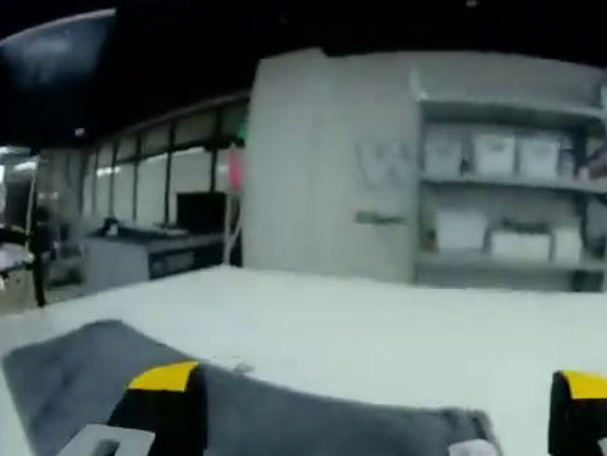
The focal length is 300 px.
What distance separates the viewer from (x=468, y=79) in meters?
2.226

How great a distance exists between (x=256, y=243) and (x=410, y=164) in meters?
1.629

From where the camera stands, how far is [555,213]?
6.337 ft

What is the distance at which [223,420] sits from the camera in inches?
11.63

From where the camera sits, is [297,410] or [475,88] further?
[475,88]

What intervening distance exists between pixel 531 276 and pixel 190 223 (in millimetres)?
3994

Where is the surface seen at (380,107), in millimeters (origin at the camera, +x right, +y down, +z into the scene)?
(669, -1122, 2602)

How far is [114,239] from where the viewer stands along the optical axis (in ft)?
7.542

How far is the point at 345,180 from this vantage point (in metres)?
2.755

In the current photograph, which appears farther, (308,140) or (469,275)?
(308,140)

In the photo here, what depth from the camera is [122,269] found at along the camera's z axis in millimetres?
2228

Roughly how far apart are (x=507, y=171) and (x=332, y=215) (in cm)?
158.4

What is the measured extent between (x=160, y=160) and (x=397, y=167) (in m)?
3.847

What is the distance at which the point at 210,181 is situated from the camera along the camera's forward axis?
4.099 meters

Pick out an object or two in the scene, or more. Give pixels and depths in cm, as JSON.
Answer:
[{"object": "tag", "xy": [472, 455], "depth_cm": 20.1}]

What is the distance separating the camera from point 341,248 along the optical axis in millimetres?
2787

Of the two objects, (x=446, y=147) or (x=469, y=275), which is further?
(x=469, y=275)

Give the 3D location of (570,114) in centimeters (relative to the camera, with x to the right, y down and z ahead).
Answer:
(179.6, -83.9, 141.4)
